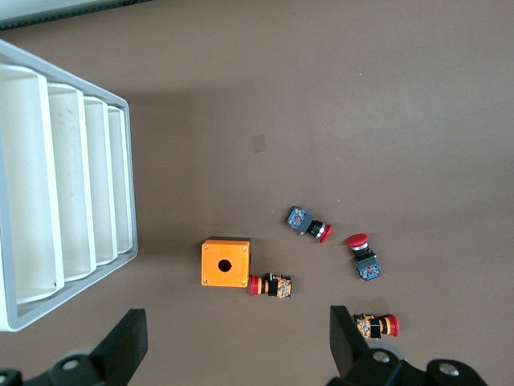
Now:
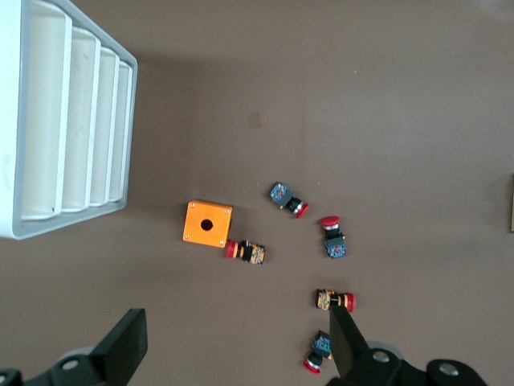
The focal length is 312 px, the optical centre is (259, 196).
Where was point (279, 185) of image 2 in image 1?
[296, 210]
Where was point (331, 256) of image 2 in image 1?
[364, 278]
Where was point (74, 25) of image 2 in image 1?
[50, 81]
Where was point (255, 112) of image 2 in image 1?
[259, 135]
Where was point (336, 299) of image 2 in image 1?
[377, 324]
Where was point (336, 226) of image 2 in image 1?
[365, 245]
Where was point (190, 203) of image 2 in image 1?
[204, 245]
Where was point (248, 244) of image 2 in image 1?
[272, 278]
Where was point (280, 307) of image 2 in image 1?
[317, 340]
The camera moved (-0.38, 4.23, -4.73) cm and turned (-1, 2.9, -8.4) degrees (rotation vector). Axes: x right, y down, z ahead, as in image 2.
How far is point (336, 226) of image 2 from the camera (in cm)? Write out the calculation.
Match in image 1: (365, 245)
Lens distortion: small
With the camera's turn undone = (365, 245) rotated by (1, -2.9, 8.4) degrees = (340, 252)
Shift in y = 252 − 226 = 26 px
Pixels from centre = 252 − 196 = 56 px
Depth = (focal length × move down − pixels from centre × move ahead) / shift = (312 × 4.23 − 56 × (-4.73)) / 26 = (1319.76 − (-264.88)) / 26 = 1584.64 / 26 = 60.9 cm
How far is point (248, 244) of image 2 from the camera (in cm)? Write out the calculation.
Match in image 1: (272, 278)
Lens distortion: small
With the camera's turn undone = (272, 278) rotated by (1, -2.9, 8.4) degrees = (245, 272)
Shift in y = 272 − 244 = 28 px
Pixels from centre = 272 − 196 = 76 px
Depth = (focal length × move down − pixels from centre × move ahead) / shift = (312 × 4.23 − 76 × (-4.73)) / 28 = (1319.76 − (-359.48)) / 28 = 1679.24 / 28 = 60.0 cm
